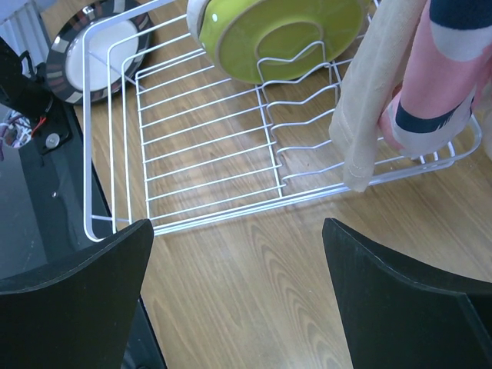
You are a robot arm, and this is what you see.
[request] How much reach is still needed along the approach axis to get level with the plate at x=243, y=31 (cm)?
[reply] 23.5 centimeters
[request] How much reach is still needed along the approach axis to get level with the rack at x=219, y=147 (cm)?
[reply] 24.7 centimeters
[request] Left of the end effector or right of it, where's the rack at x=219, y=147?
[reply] left
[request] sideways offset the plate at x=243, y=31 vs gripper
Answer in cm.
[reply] 0.3 centimeters to the right
